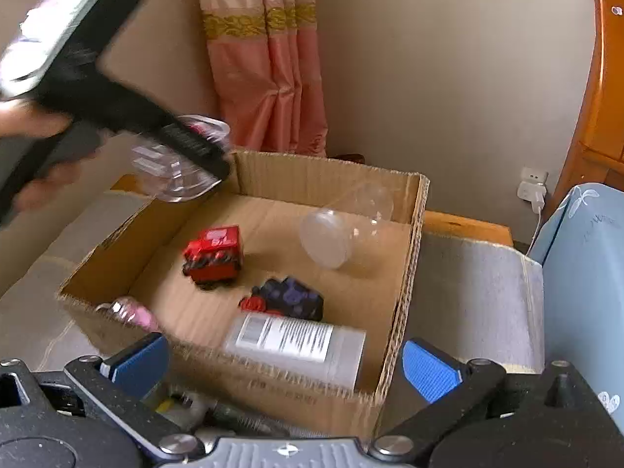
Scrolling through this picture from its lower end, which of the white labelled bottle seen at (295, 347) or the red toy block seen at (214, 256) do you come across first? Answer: The white labelled bottle.
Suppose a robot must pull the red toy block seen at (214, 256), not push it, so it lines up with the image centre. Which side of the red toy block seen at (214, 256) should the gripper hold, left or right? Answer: Right.
